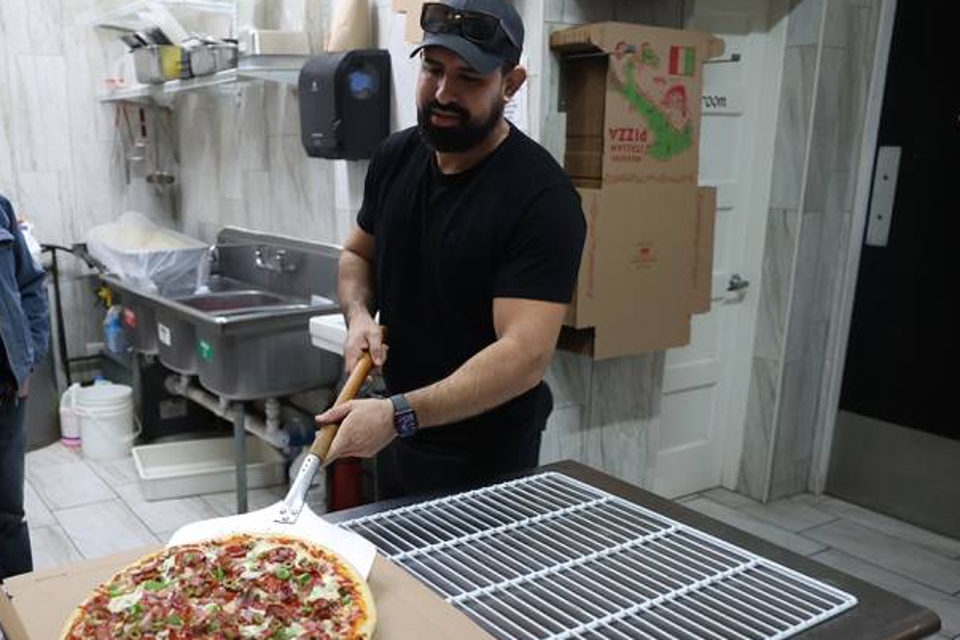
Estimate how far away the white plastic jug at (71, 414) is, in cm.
446.9
